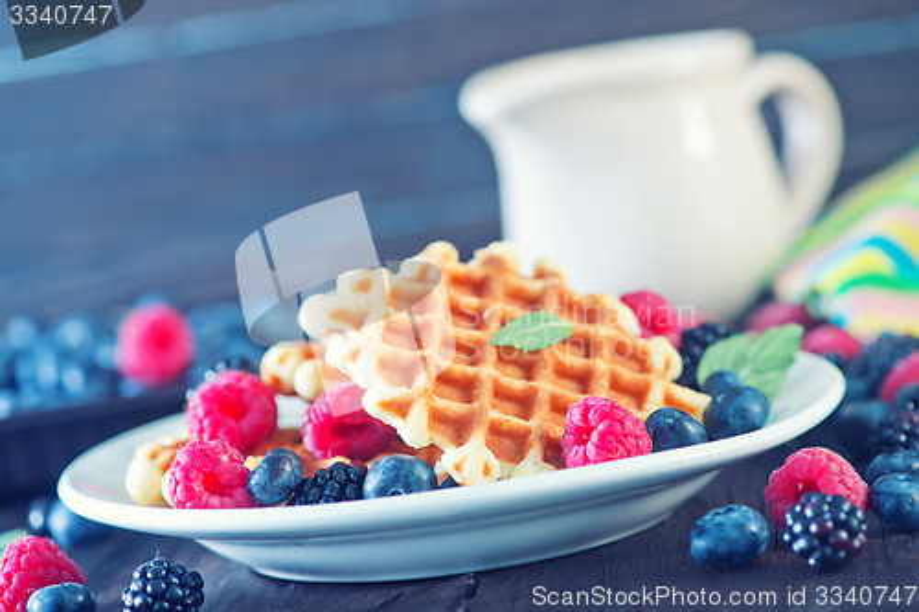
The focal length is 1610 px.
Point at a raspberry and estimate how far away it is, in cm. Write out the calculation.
Position in the image: (813, 478)
Opposite edges: (763, 491), (861, 476)
Apparent size = √((861 - 763)² + (491 - 476)²) = 99 px
Real size ≈ 2.3 cm
Depth = focal length × real size / apparent size = 1610 × 2.3 / 99 = 37.4 cm
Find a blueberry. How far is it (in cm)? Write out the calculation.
Position in the image: (728, 537)
Opposite edges: (690, 550), (767, 526)
Apparent size = √((767 - 690)² + (550 - 526)²) = 81 px
Real size ≈ 1.8 cm
Depth = focal length × real size / apparent size = 1610 × 1.8 / 81 = 35.8 cm
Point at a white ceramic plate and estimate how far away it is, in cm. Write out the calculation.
Position in the image: (451, 513)
Opposite edges: (65, 502), (837, 403)
Apparent size = √((837 - 65)² + (502 - 403)²) = 778 px
Real size ≈ 17.7 cm
Depth = focal length × real size / apparent size = 1610 × 17.7 / 778 = 36.6 cm
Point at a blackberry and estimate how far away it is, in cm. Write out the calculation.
Position in the image: (826, 530)
Opposite edges: (785, 515), (864, 544)
Apparent size = √((864 - 785)² + (544 - 515)²) = 84 px
Real size ≈ 1.9 cm
Depth = focal length × real size / apparent size = 1610 × 1.9 / 84 = 36.4 cm
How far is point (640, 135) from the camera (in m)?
0.57
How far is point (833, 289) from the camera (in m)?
0.55
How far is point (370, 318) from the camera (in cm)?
41.3
